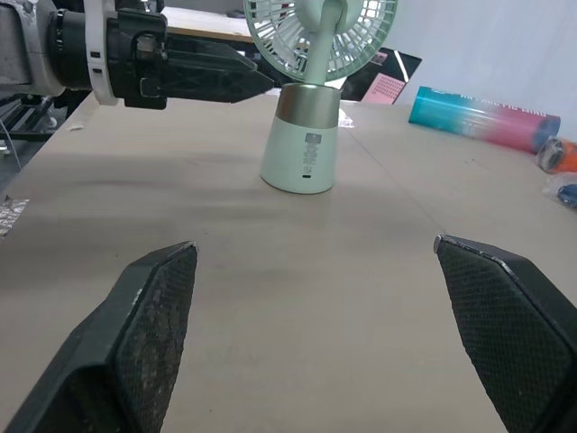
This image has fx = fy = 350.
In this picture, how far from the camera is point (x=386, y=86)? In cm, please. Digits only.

93.9

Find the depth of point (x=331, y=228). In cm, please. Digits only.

30.1

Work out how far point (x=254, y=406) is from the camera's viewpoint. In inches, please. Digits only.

6.4

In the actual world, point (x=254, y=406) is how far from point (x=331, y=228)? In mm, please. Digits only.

167

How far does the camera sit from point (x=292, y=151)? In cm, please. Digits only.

32.9

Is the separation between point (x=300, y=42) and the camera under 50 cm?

yes

